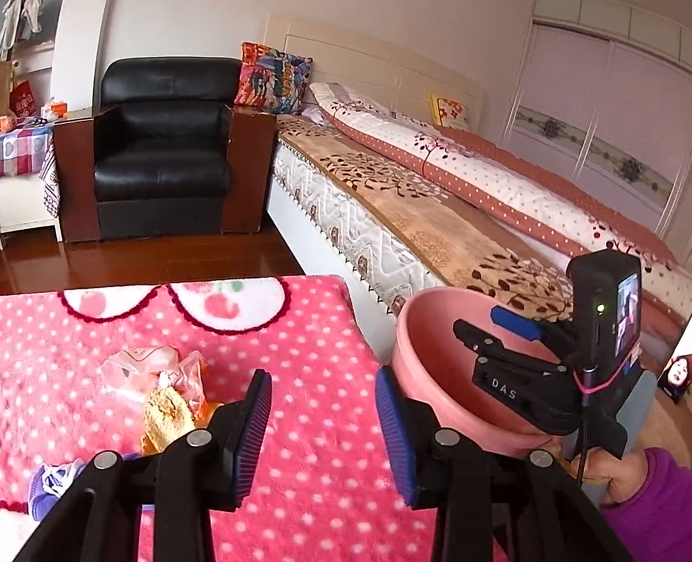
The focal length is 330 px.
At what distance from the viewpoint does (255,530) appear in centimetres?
14.9

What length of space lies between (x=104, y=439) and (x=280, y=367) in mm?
157

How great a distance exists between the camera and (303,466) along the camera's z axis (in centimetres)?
19.5

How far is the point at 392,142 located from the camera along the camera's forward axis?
3.291 feet

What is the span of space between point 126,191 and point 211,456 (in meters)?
1.271

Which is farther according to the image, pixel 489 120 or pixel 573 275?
pixel 489 120

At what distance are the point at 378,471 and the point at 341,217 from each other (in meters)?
0.706

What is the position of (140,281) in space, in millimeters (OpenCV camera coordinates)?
(-725, -4, 984)

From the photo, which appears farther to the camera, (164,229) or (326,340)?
(164,229)

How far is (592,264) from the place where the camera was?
0.456 ft

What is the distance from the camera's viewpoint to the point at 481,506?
0.052 m

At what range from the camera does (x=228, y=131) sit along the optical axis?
1127 mm

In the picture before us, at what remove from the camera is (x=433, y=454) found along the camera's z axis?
7.4 centimetres

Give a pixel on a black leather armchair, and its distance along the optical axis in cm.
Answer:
(163, 151), 108.5 cm

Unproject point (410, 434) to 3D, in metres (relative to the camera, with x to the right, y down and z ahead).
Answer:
(0.018, 0.042, 0.081)

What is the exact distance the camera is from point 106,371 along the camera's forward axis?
0.540 ft

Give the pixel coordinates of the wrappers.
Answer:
(158, 382)

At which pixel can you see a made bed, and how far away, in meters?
(454,193), 0.821 meters

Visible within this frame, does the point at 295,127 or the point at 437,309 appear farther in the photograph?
the point at 295,127

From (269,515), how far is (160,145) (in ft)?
4.677
